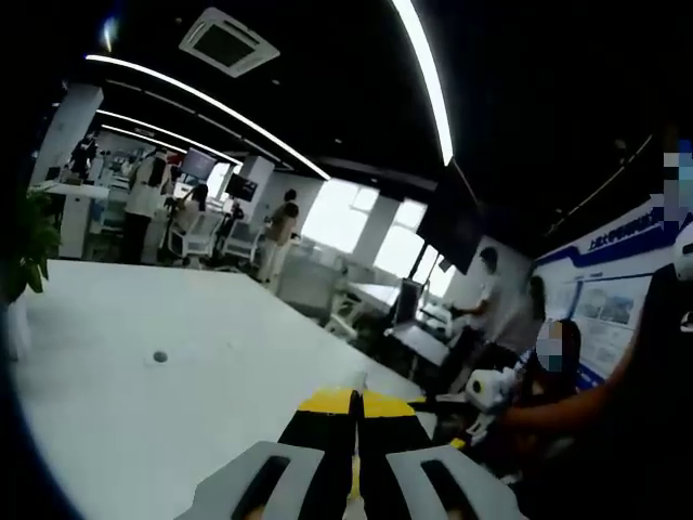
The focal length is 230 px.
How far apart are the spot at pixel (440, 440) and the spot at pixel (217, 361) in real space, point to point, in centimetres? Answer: About 62.7 cm.
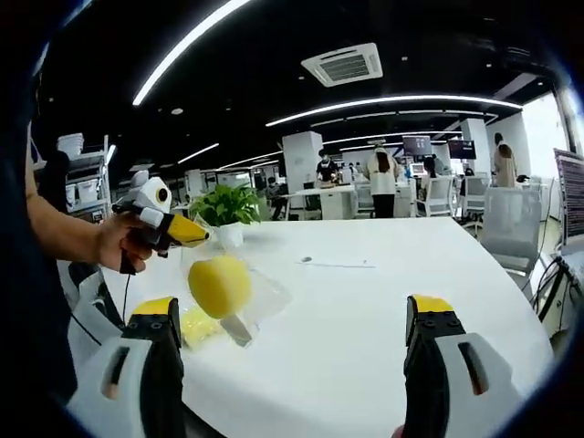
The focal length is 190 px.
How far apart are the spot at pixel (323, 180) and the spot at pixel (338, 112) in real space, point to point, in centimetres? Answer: About 191.9 cm.
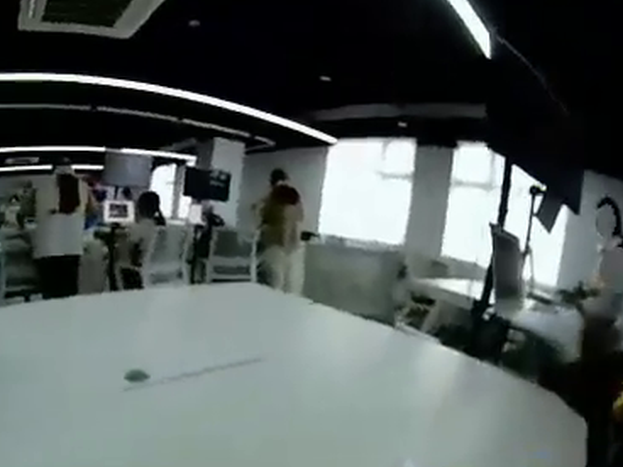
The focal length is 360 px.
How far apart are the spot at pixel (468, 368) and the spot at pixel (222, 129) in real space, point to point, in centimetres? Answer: About 585.1 cm.
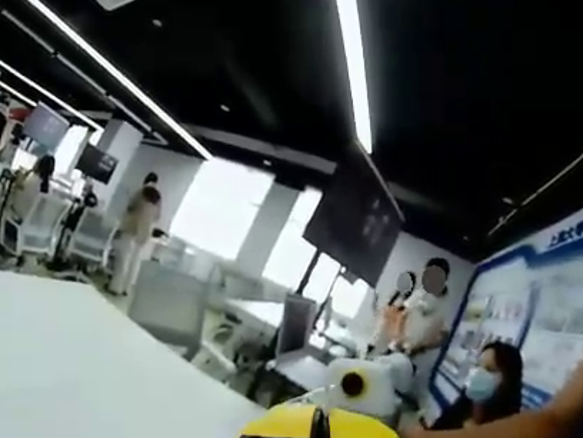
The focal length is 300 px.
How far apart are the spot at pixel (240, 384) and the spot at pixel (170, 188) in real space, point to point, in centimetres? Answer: About 475.1 cm.
